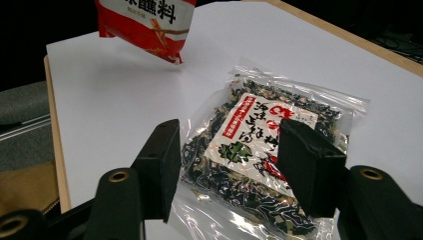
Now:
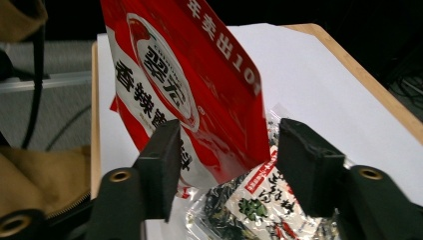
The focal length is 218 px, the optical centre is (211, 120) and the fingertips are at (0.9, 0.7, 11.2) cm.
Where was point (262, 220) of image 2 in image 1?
[248, 159]
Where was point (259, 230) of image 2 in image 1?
[247, 169]
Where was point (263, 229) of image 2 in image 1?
[251, 168]
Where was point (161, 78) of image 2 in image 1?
out of view
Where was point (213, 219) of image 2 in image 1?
[194, 171]
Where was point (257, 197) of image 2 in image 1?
[238, 140]
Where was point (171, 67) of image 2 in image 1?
out of view
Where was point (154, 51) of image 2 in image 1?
out of view
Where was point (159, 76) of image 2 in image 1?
out of view
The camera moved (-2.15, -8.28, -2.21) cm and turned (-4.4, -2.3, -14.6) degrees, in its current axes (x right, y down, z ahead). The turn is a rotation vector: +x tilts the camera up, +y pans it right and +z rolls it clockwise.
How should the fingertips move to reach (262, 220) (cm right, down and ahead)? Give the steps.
Match in image 1: (248, 159)
Lens distortion: small
Corrected for the turn = (248, 159) rotated by (4.4, 2.3, 14.6) degrees = (248, 151)
Shift in y = 151 - 220 = -69 px
Pixels from centre = 151 - 120 = 31 px
Depth = (focal length * move down - pixels from centre * move ahead) / shift = (218 * (-8.28) - 31 * (-2.21)) / (-69) = (-1805.04 - (-68.51)) / (-69) = -1736.53 / (-69) = 25.2 cm
Right of the camera ≈ 6.0 cm
Down from the camera ≈ 11.7 cm
Offset = (right, down, depth) - fingertips = (6.0, 11.7, 25.2) - (0.9, 0.7, 11.2) = (5.1, 11.0, 14.0) cm
Between the fingers? no
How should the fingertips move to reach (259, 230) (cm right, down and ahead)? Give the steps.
Match in image 1: (247, 169)
Lens distortion: small
Corrected for the turn = (247, 169) rotated by (4.4, 2.3, 14.6) degrees = (244, 161)
Shift in y = 161 - 230 = -69 px
Pixels from centre = 161 - 120 = 41 px
Depth = (focal length * move down - pixels from centre * move ahead) / shift = (218 * (-8.28) - 41 * (-2.21)) / (-69) = (-1805.04 - (-90.61)) / (-69) = -1714.43 / (-69) = 24.8 cm
Right of the camera ≈ 5.6 cm
Down from the camera ≈ 12.6 cm
Offset = (right, down, depth) - fingertips = (5.6, 12.6, 24.8) - (0.9, 0.7, 11.2) = (4.7, 11.9, 13.6) cm
Between the fingers? no
